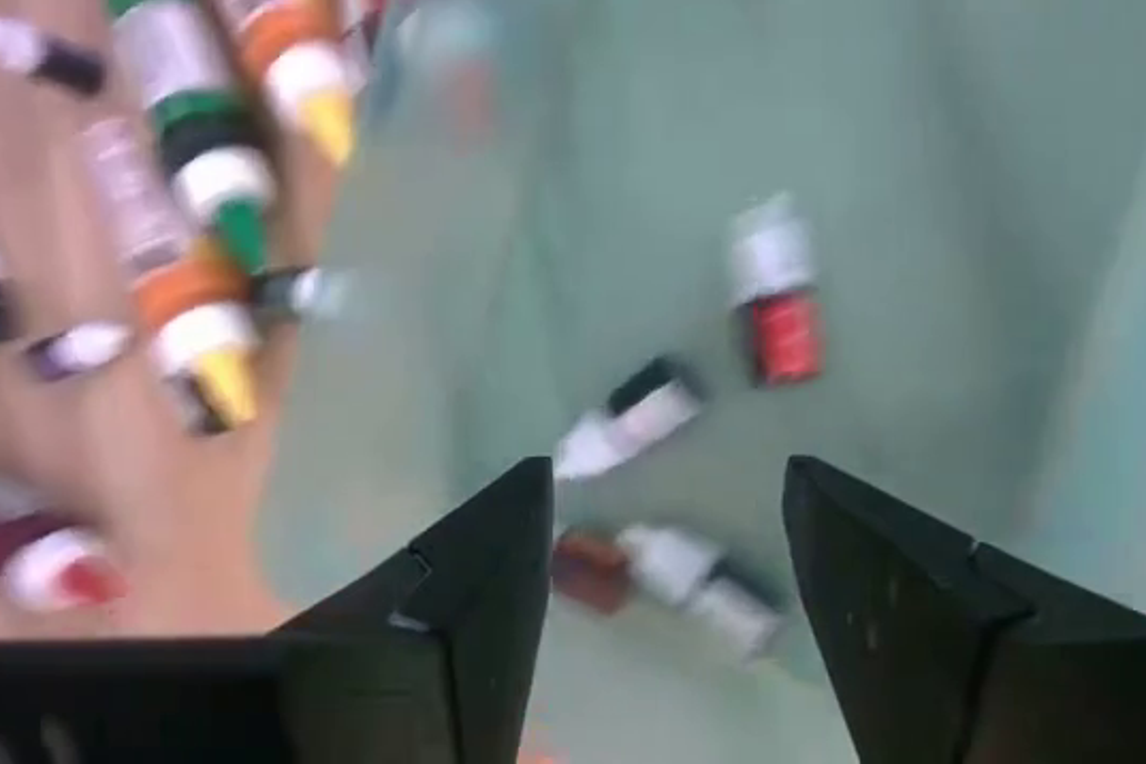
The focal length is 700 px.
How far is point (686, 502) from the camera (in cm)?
20.7
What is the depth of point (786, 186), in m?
0.197
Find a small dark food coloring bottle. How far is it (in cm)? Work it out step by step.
Location: (775, 276)
Edge pixels: (765, 203), (785, 383)
Apparent size = √((785 - 765)² + (383 - 203)²) = 181 px
Actual size ≈ 5.2 cm
Distance from the camera = focal length × actual size / apparent size = 700 × 5.2 / 181 = 20.1 cm
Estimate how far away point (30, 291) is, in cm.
30.8
